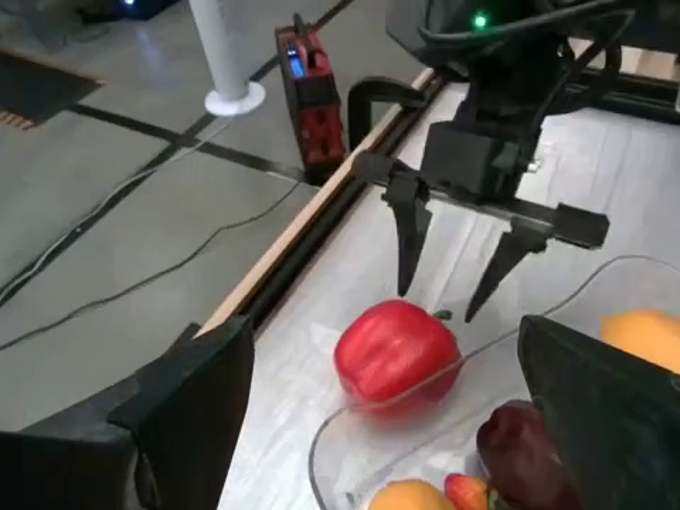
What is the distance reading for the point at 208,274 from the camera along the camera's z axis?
1572 mm

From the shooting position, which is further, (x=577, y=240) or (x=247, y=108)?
(x=247, y=108)

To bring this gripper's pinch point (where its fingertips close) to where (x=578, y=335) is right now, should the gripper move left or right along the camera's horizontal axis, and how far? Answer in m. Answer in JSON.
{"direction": "right", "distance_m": 0.037}

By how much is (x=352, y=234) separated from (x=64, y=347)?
132.4cm

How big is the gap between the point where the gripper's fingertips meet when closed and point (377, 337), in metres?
0.213

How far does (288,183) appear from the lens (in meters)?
1.850

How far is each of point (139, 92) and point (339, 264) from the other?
7.807ft

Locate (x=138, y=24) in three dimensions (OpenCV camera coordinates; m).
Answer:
(-1.309, -1.492, 2.974)

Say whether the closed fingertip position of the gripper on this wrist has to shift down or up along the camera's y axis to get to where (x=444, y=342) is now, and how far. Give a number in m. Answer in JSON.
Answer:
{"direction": "down", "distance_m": 0.041}

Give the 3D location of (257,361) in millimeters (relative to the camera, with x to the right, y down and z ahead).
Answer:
(-70, 90, 387)

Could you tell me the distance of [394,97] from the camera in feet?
1.941

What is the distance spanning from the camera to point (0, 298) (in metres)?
1.564

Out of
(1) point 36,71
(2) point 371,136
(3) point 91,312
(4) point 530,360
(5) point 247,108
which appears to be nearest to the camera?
(4) point 530,360

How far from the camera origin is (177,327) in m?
1.440

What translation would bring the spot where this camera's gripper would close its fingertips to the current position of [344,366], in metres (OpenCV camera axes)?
(-0.008, 0.057, 0.209)

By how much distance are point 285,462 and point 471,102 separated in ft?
0.921

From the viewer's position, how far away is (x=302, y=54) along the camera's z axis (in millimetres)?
1694

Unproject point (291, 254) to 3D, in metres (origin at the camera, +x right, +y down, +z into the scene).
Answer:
(-0.048, -0.001, 0.448)

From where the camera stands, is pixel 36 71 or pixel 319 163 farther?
pixel 36 71

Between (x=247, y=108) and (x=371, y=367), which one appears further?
(x=247, y=108)

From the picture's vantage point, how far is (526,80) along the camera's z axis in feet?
0.909

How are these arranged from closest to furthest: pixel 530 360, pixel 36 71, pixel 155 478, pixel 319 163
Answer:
1. pixel 155 478
2. pixel 530 360
3. pixel 319 163
4. pixel 36 71

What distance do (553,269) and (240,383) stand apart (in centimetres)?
40.0

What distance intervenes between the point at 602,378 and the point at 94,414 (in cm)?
7.8

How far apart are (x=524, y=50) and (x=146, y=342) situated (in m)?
1.403

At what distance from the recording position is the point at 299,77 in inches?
63.64

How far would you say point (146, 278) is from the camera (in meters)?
1.577
